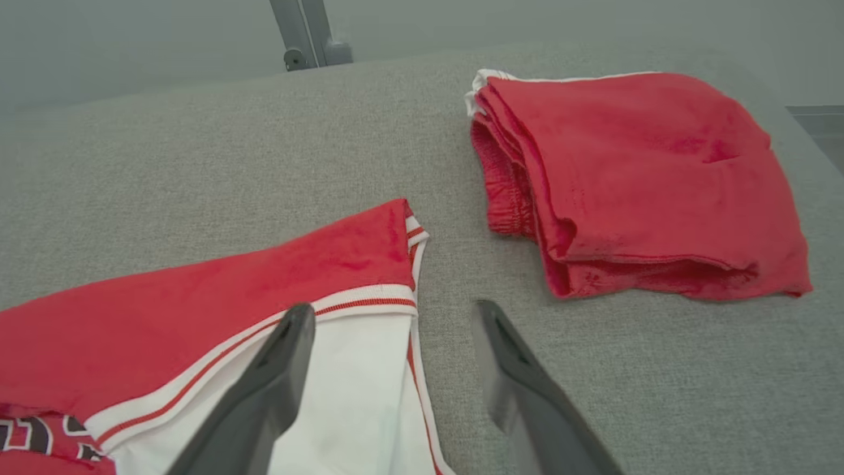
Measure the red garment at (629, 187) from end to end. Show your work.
Actual size ≈ 15.5 cm
Opposite edges: (487, 191), (787, 183)
Apparent size = √((787 − 487)² + (191 − 183)²) = 300 px
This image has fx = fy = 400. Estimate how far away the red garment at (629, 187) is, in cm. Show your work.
Distance = focal length × actual size / apparent size = 400 × 15.5 / 300 = 20.7 cm
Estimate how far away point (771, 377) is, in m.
0.185
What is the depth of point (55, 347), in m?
0.218
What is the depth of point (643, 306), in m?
0.206
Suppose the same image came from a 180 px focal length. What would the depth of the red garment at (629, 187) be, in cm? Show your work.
Distance = focal length × actual size / apparent size = 180 × 15.5 / 300 = 9.3 cm
